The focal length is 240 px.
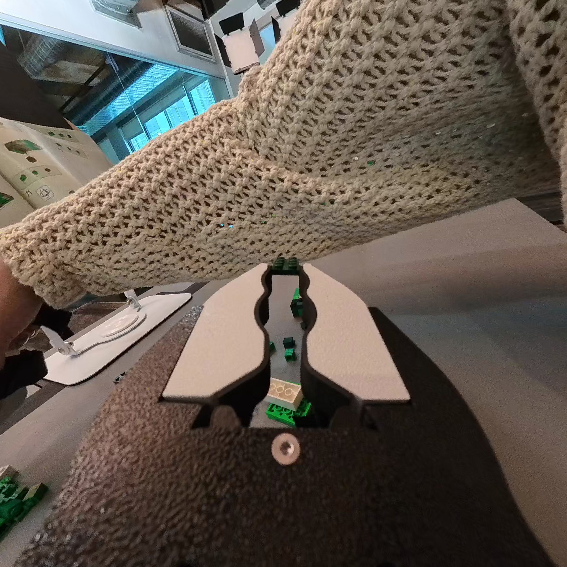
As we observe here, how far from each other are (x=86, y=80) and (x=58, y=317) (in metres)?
5.964

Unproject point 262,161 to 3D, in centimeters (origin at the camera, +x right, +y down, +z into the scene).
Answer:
(-1.4, -7.9, 15.4)

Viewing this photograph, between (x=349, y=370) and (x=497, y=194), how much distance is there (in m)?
0.178

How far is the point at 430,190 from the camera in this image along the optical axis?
0.155m

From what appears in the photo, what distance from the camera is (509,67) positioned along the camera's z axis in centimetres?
11.3

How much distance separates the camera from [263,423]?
0.609 feet

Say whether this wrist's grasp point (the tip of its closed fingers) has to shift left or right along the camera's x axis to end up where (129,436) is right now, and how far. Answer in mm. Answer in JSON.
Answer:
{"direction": "left", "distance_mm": 36}

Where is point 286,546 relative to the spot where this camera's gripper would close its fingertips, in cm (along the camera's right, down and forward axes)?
(0.0, 5.1, -10.6)

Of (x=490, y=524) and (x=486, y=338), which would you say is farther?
(x=486, y=338)

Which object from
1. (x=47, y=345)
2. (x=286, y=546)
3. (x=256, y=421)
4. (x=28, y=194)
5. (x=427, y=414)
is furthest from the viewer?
(x=47, y=345)

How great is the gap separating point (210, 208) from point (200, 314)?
0.100 meters

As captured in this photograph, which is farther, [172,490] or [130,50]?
[130,50]

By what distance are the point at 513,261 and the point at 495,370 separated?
0.605 feet

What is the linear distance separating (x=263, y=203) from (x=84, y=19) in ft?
11.803

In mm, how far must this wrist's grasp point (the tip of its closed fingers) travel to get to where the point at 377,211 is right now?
78

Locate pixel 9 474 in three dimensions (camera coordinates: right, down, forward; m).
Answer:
(-0.237, 0.165, 0.205)

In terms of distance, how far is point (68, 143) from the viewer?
1.321ft

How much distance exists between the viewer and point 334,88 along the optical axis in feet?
0.405

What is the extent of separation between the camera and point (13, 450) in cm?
23.4

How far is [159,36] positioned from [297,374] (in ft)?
14.015

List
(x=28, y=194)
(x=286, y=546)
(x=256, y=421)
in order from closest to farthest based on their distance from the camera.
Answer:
(x=286, y=546)
(x=256, y=421)
(x=28, y=194)

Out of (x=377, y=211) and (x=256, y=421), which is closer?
(x=377, y=211)

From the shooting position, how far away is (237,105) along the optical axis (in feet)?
0.498

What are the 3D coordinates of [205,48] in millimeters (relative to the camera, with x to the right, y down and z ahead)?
(-1123, -3381, 3419)

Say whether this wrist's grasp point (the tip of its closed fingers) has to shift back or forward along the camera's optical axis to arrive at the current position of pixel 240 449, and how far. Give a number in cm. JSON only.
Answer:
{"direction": "back", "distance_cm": 9.5}

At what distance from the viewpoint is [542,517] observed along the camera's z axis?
0.347ft

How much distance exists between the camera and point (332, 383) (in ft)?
0.218
